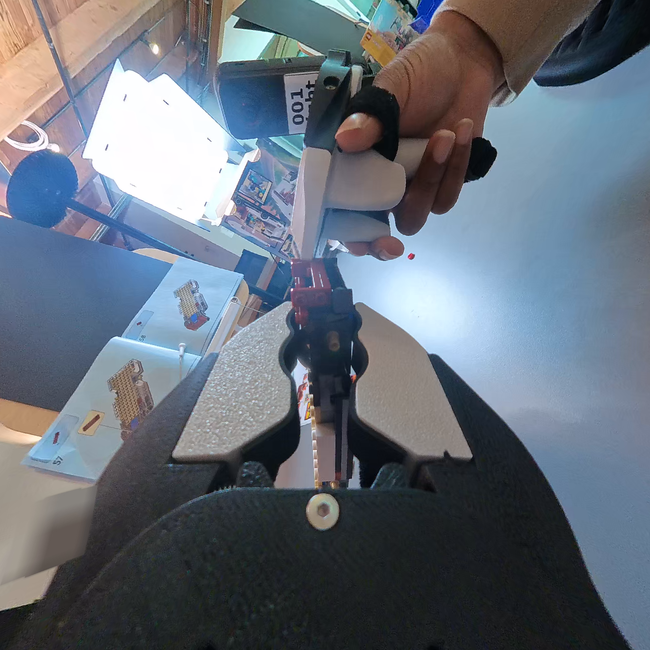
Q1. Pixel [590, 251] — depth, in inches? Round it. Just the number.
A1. 6

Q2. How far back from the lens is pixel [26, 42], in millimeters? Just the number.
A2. 2518

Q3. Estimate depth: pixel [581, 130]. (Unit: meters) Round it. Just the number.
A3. 0.20

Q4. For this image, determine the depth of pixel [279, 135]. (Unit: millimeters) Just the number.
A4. 223

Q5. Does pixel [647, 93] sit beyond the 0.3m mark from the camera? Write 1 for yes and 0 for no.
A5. 0

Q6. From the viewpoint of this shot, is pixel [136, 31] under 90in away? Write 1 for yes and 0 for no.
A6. 0

